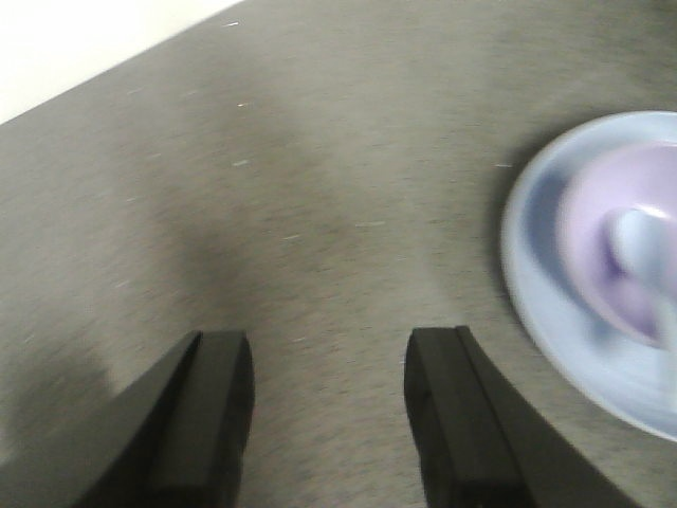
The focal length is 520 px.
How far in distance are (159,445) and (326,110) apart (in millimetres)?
401

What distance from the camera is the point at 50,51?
0.46 metres

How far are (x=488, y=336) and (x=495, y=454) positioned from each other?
1.013 feet

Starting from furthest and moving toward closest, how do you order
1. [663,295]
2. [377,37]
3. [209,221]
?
[377,37], [209,221], [663,295]

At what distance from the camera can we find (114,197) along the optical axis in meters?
0.45

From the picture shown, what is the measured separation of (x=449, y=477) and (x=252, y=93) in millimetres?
436

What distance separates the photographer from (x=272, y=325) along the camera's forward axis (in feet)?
1.29

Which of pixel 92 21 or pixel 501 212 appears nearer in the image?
pixel 501 212

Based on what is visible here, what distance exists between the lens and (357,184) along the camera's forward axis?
0.42 meters

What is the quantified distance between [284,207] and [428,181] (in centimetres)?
11.9

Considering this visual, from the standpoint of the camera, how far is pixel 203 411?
8.7cm

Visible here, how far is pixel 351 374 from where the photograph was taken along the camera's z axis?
1.224ft

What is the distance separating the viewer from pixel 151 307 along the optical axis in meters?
0.41

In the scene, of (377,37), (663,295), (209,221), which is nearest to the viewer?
(663,295)

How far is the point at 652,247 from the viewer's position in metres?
0.37

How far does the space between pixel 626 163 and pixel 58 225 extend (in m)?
0.45

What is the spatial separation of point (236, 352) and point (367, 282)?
0.973 ft

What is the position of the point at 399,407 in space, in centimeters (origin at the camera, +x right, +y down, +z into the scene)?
(5.0, 12.0, 36.0)

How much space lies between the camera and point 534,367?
0.36m

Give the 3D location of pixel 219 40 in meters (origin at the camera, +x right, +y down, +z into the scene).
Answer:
(-0.102, -0.182, 0.497)

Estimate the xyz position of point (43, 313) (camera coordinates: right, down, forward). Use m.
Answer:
(-0.226, 0.065, 0.421)

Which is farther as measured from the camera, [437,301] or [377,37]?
[377,37]

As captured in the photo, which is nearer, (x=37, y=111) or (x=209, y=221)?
(x=209, y=221)
